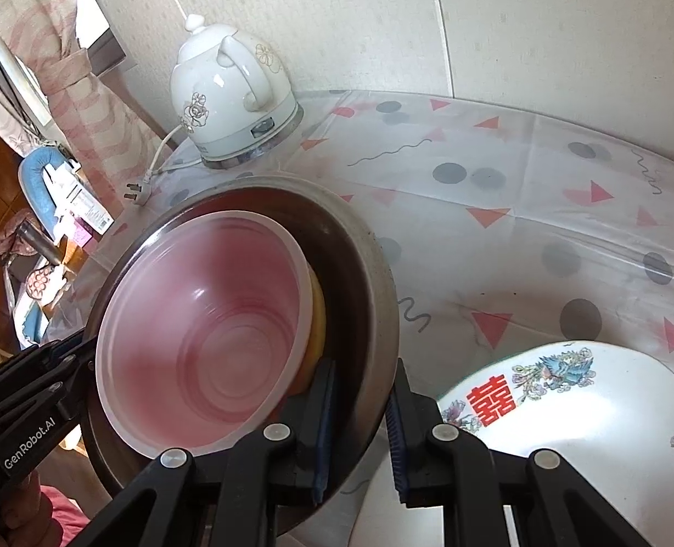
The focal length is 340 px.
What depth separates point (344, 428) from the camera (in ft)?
0.320

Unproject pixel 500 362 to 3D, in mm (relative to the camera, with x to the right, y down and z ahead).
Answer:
(77, 42, 143)

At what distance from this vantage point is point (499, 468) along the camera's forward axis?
0.212 feet

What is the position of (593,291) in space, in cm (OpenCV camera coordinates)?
(17.7, 1.2, 18.5)

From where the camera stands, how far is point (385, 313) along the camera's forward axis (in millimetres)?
113

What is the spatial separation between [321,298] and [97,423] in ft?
0.449

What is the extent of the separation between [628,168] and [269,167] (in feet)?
1.282

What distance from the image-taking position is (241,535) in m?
0.046

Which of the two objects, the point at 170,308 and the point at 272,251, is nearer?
the point at 272,251

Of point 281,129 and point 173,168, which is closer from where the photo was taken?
point 281,129

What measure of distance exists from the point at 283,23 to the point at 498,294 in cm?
43.0

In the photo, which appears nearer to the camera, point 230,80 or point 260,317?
point 260,317

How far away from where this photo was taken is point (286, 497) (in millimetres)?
66

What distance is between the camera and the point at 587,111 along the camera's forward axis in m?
0.275

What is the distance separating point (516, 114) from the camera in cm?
31.1

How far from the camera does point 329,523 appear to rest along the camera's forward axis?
160 mm

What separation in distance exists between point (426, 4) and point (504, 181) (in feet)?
0.729

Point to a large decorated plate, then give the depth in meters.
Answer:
(602, 421), 0.122 meters
